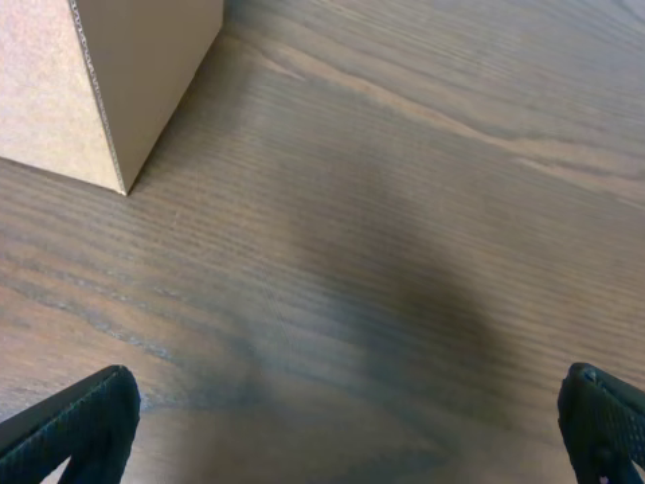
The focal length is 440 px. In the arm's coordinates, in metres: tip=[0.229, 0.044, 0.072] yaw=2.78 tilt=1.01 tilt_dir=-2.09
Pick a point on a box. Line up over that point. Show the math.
Box: pixel (54, 75)
Spot straight below the gripper: (289, 446)
Error right in the picture: about -0.095 m
Error up in the picture: about 0.098 m
Picture right, in the arm's axes = (cos(yaw), sin(yaw)) = (cos(2.78), sin(2.78)) = (-0.935, 0.354)
Picture up, in the arm's axes = (-sin(yaw), cos(yaw)) = (-0.354, -0.935)
Move = error right * picture right + error up * picture up = -0.095 * (-0.935, 0.354) + 0.098 * (-0.354, -0.935) = (0.054, -0.125) m
Target = tip + move = (0.229, 0.044) + (0.054, -0.125) = (0.283, -0.081) m
Length of the move = sqrt(0.054^2 + (-0.125)^2) = 0.136 m
Lined up before moving (within 0.02 m)? 0.136 >= 0.02, so no
